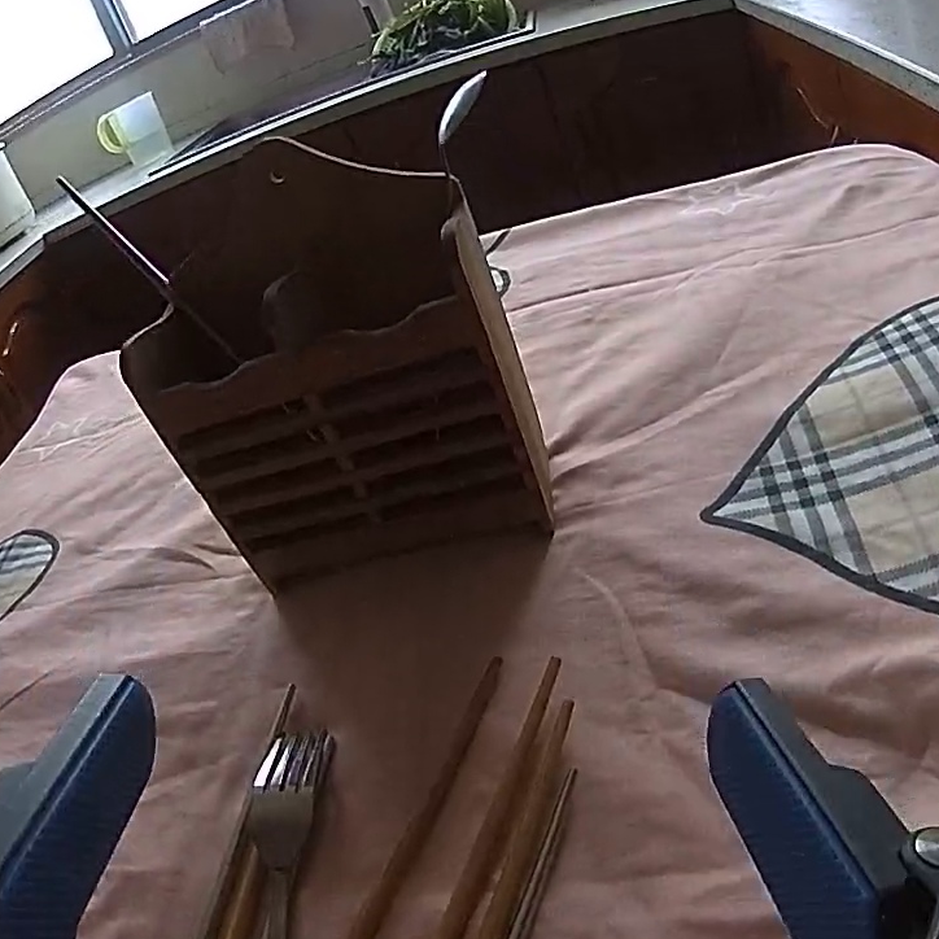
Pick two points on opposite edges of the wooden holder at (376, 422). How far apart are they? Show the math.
True size: about 18.7 cm
Edges: (254, 148), (378, 554)
Apparent size = sqrt((378 - 254)^2 + (554 - 148)^2) = 425 px
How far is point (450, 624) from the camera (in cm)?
31.8
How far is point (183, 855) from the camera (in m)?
0.266
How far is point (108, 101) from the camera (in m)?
1.867
